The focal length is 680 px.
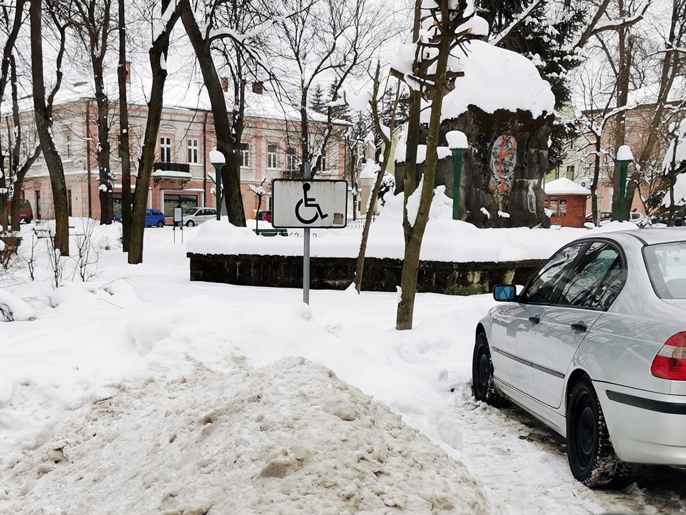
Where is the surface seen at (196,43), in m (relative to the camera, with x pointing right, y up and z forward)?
(-3.26, 4.77, 15.06)

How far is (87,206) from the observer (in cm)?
5064

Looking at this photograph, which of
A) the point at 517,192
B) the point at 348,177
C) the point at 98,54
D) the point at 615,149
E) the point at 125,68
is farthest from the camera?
the point at 348,177

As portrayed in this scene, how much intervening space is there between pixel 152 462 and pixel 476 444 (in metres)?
2.39

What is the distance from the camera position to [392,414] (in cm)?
395

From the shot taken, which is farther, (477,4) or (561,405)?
(477,4)

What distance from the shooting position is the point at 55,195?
1677 cm

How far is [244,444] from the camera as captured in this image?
319 centimetres

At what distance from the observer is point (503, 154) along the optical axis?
15953 mm

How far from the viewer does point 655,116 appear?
87.9 ft

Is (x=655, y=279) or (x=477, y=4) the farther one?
(x=477, y=4)

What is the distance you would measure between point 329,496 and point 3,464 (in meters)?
2.03

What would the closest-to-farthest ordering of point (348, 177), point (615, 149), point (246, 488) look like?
1. point (246, 488)
2. point (615, 149)
3. point (348, 177)

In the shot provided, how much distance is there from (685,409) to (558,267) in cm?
191

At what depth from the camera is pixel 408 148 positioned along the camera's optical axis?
8959mm

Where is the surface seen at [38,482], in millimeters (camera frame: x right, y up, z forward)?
(-1616, -1196, 3551)

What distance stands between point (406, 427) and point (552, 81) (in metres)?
24.4

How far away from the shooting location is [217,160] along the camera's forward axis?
15.7 metres

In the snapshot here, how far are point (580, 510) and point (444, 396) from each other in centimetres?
248

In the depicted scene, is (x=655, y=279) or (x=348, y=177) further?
(x=348, y=177)

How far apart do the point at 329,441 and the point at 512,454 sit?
1.97 m

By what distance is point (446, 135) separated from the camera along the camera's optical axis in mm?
14437

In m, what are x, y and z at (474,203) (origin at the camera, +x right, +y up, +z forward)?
(2.99, 1.24, 15.71)
